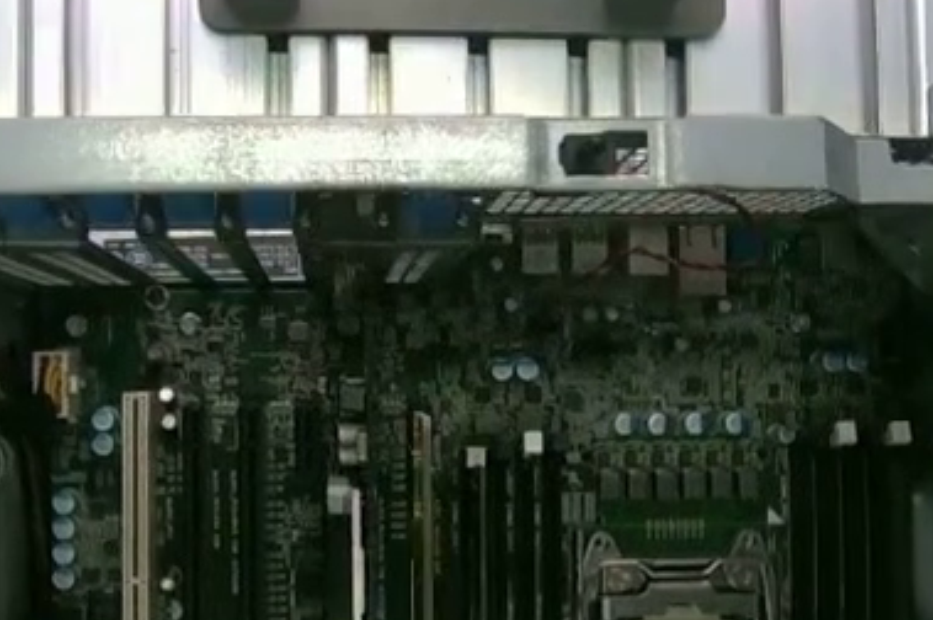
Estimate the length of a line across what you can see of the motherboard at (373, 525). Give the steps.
Real size ≈ 27.2 cm
Edge pixels: (51, 539), (789, 509)
Size in the image = √((789 − 51)² + (539 − 509)²) = 739 px
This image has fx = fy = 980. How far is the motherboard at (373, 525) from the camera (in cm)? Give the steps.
Depth = focal length × real size ÷ size in the image = 980 × 27.2 ÷ 739 = 36.1 cm
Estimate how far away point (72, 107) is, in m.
0.380
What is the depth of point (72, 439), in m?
0.356
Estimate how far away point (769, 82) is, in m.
0.391
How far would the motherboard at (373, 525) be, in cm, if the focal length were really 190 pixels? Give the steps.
Depth = focal length × real size ÷ size in the image = 190 × 27.2 ÷ 739 = 7.0 cm
